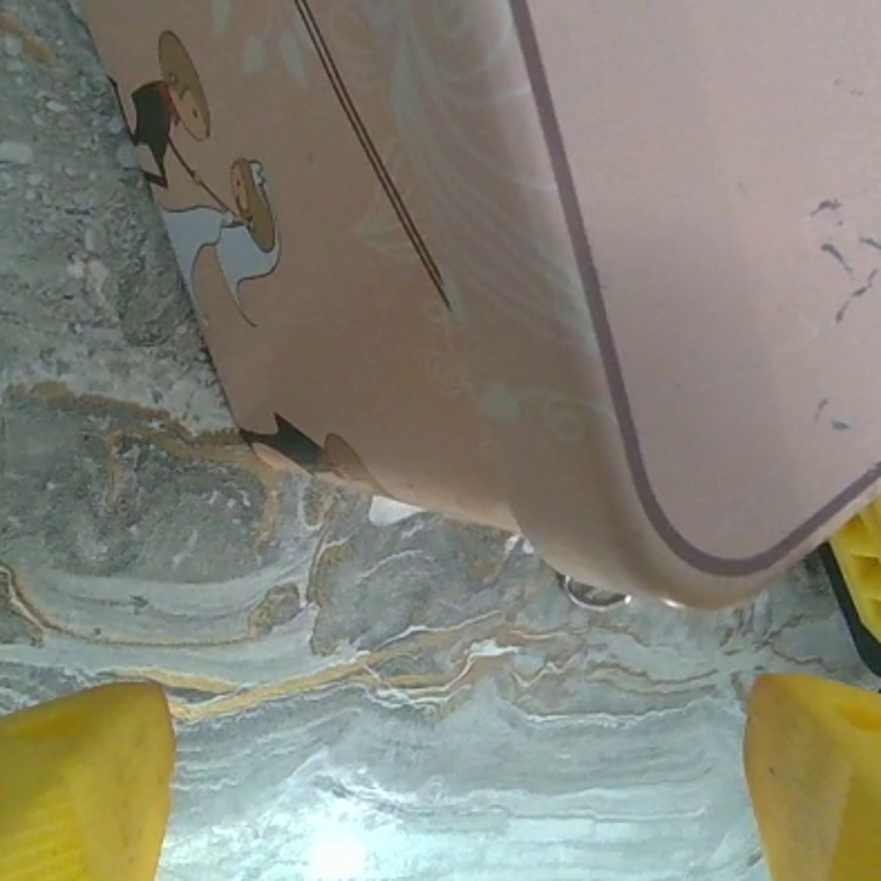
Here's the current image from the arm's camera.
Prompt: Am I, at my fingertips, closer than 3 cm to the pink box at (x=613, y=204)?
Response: No

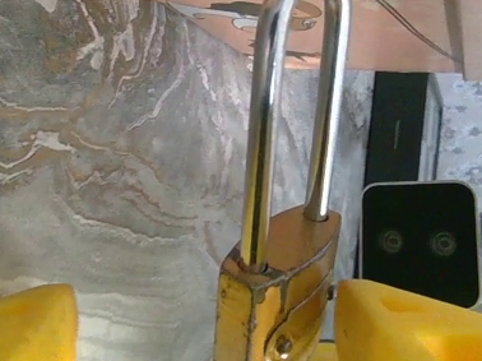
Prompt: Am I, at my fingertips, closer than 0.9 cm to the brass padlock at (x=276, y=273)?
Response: No

